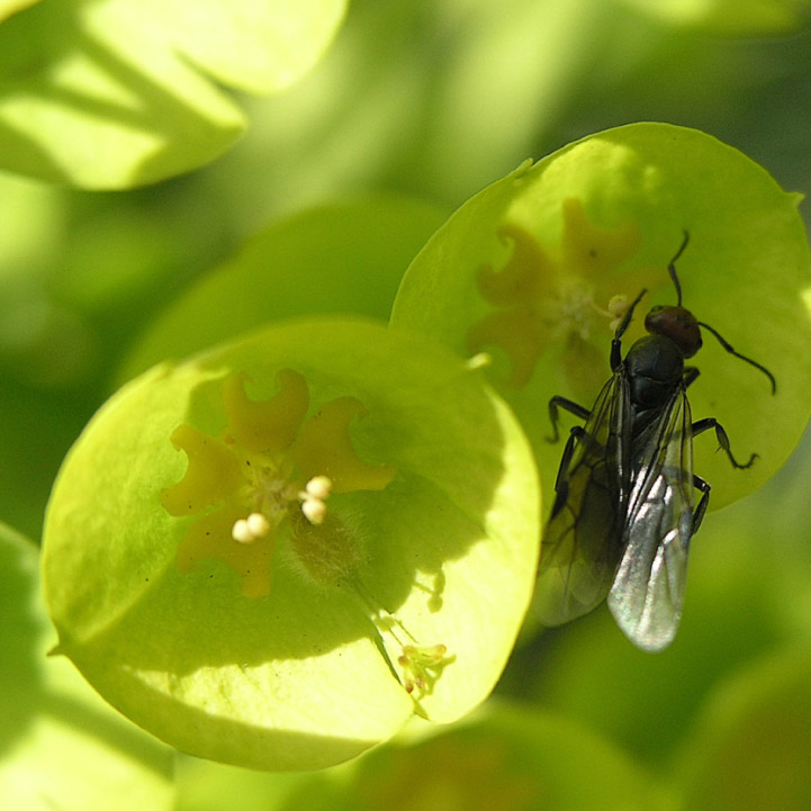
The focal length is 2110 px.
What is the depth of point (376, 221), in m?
0.079
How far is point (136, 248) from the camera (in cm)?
8.5
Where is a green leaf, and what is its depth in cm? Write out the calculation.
Position in the image: (300, 578)
Edges: (51, 609), (533, 480)
Apparent size = √((533 − 51)² + (609 − 480)²) = 499 px
True size ≈ 1.7 cm
Depth = focal length × true size ÷ apparent size = 2110 × 1.7 ÷ 499 = 7.2 cm
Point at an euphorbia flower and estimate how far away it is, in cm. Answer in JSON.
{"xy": [263, 475], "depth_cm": 7.7}
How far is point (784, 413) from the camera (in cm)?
7.6
